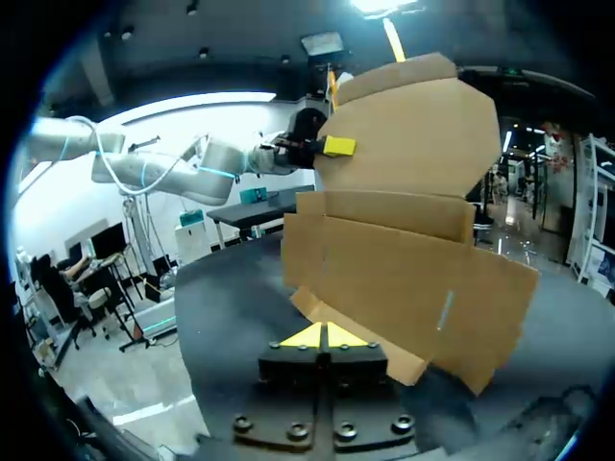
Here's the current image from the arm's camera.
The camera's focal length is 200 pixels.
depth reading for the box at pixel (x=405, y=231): 193 millimetres
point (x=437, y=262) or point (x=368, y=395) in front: point (x=368, y=395)
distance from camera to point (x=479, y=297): 131 millimetres
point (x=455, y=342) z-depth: 155 millimetres
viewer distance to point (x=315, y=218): 301 millimetres
